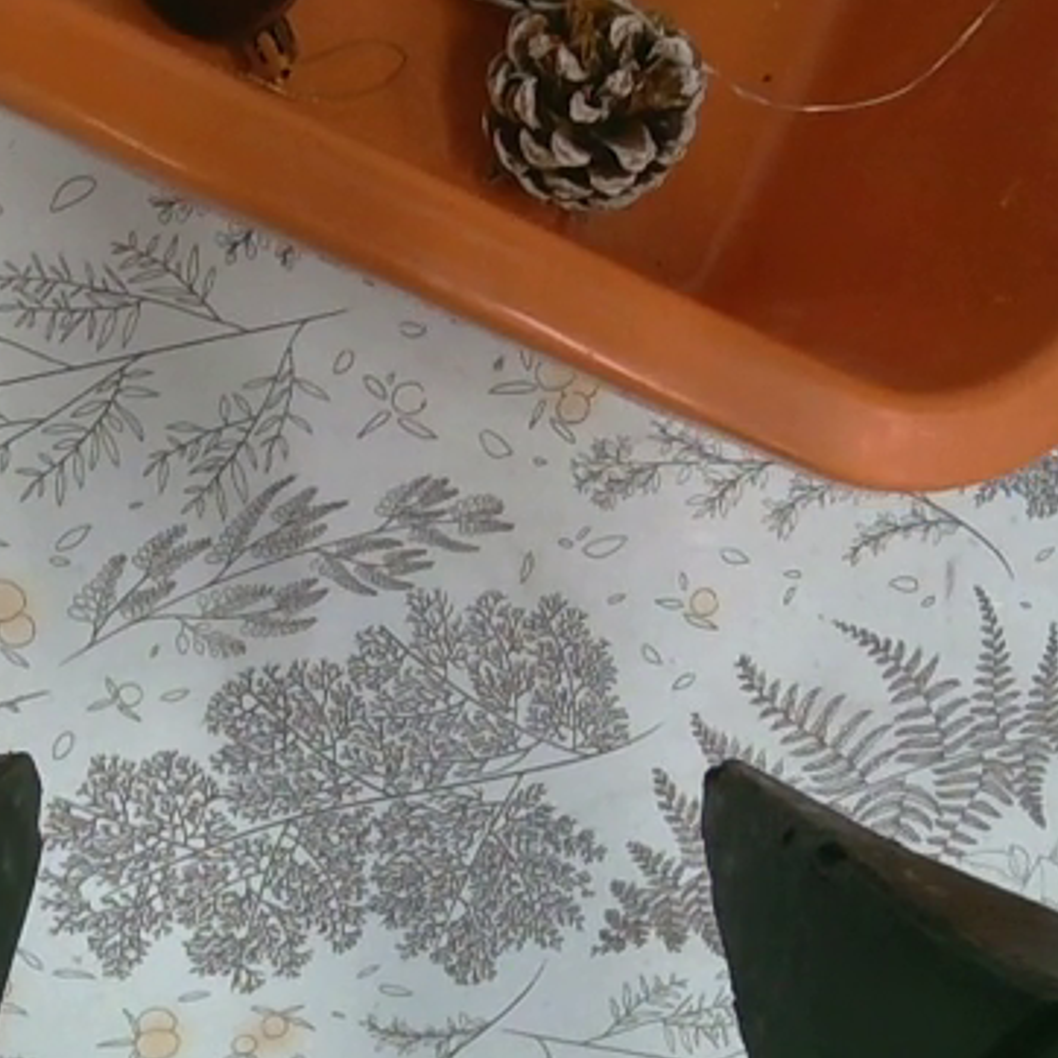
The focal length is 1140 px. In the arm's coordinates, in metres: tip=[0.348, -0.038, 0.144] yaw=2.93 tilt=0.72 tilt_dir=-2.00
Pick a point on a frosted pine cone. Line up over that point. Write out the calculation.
Frosted pine cone: pixel (597, 86)
Spot straight below the gripper: (265, 620)
Gap right in the image ≈ 0.062 m
Gap up in the image ≈ 0.113 m
Image right, in the arm's axes = (cos(yaw), sin(yaw)) = (cos(2.93), sin(2.93)) = (-0.978, 0.210)
Image up, in the arm's axes = (-sin(yaw), cos(yaw)) = (-0.210, -0.978)
Move = gap right × image right + gap up × image up = 0.062 × (-0.978, 0.210) + 0.113 × (-0.210, -0.978) = (-0.084, -0.097) m
Target = tip + move = (0.348, -0.038) + (-0.084, -0.097) = (0.264, -0.135) m
Length of the move = √((-0.084)² + (-0.097)²) = 0.128 m
Lined up to begin with (within 0.02 m)? 0.128 ≥ 0.02, so no
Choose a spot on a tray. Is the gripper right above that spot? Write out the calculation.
Tray: pixel (895, 296)
Spot straight below the gripper: (265, 620)
Gap right in the image ≈ 0.116 m
Gap up in the image ≈ 0.073 m
Image right, in the arm's axes = (cos(yaw), sin(yaw)) = (cos(2.93), sin(2.93)) = (-0.978, 0.210)
Image up, in the arm's axes = (-sin(yaw), cos(yaw)) = (-0.210, -0.978)
Move = gap right × image right + gap up × image up = 0.116 × (-0.978, 0.210) + 0.073 × (-0.210, -0.978) = (-0.129, -0.047) m
Target = tip + move = (0.348, -0.038) + (-0.129, -0.047) = (0.219, -0.085) m
Length of the move = √((-0.129)² + (-0.047)²) = 0.137 m
Lined up (within 0.02 m)? 0.137 ≥ 0.02, so no
